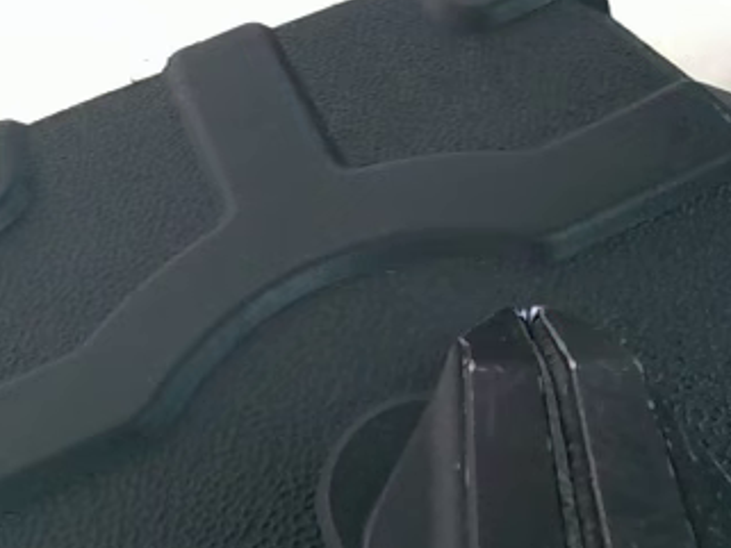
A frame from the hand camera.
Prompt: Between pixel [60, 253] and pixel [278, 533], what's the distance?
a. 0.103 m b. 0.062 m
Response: b. 0.062 m

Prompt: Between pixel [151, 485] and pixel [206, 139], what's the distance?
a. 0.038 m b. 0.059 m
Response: b. 0.059 m

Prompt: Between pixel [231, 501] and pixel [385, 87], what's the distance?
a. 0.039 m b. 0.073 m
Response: b. 0.073 m

